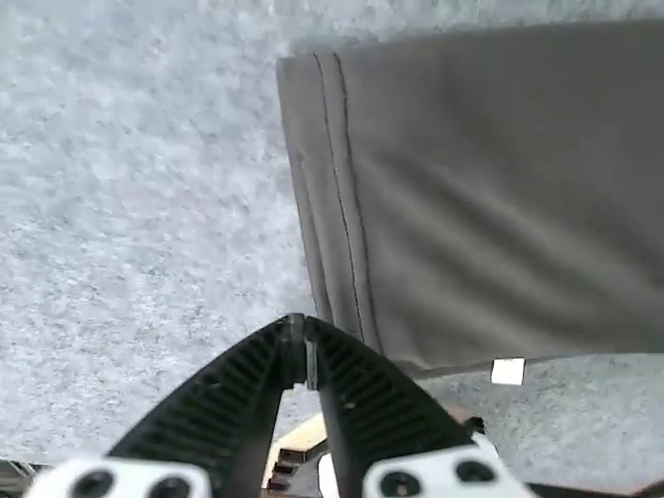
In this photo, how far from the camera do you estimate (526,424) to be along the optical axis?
26.8 cm

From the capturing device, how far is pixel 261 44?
0.156 meters

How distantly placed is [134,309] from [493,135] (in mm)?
166

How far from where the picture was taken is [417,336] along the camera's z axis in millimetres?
222

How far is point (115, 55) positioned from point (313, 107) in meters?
0.067

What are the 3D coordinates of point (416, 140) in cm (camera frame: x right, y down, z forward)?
(3.5, -3.9, 17.4)

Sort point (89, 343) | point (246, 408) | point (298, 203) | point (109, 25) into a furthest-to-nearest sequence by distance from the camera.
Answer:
point (89, 343) → point (298, 203) → point (109, 25) → point (246, 408)

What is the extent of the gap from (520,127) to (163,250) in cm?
14.7

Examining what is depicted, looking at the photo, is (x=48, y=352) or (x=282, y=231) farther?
(x=48, y=352)

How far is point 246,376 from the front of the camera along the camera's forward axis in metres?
0.103

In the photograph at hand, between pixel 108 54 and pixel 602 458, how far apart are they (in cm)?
33.9

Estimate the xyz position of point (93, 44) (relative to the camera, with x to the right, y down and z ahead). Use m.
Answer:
(-0.074, -0.066, 0.154)

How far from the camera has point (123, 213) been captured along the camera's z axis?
0.186 meters

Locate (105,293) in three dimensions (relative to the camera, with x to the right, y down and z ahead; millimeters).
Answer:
(-94, 20, 205)

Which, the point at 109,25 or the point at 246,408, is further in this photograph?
the point at 109,25

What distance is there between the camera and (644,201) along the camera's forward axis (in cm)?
19.3

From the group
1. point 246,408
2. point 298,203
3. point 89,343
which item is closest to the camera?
point 246,408

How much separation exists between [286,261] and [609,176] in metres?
0.133

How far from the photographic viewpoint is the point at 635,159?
183mm

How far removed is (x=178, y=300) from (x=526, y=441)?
21.5 cm

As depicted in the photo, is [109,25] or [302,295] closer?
[109,25]

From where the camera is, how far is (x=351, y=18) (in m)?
0.153

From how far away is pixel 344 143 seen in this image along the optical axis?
174 millimetres
